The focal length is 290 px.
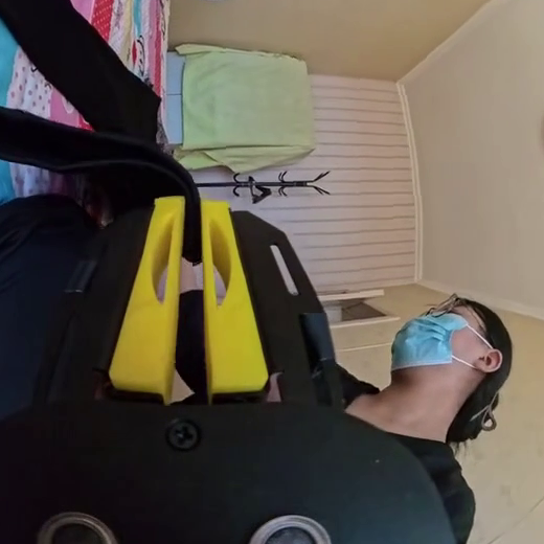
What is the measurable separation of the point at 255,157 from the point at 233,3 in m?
1.176

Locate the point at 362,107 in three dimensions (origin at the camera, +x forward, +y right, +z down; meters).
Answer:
(2.563, 0.959, -1.522)

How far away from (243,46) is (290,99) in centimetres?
58.9

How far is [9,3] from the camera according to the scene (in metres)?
0.141

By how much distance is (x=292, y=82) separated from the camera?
2126 millimetres

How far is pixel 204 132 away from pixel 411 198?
7.140 ft

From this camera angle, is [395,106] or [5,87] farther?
[395,106]

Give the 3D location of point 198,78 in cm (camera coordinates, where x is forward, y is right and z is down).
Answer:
(184.4, -50.1, -143.3)

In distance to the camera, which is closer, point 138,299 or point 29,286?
point 138,299

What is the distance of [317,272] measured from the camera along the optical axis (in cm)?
273.5

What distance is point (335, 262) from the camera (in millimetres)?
2774

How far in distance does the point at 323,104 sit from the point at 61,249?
2.778 m

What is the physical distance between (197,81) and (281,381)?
2343mm

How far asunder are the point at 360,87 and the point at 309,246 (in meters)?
1.644

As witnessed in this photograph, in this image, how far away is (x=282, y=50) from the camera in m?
2.008

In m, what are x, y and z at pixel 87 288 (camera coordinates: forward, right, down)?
(0.074, -0.052, 0.007)

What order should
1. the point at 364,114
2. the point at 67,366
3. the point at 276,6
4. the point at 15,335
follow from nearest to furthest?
the point at 67,366
the point at 15,335
the point at 276,6
the point at 364,114

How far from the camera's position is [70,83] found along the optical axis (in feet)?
1.087

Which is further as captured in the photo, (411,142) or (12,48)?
(411,142)

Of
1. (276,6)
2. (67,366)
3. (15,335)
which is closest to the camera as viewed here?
(67,366)

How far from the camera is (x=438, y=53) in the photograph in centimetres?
195.8

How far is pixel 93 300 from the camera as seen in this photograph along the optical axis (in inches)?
2.84

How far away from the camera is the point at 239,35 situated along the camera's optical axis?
1.744 metres
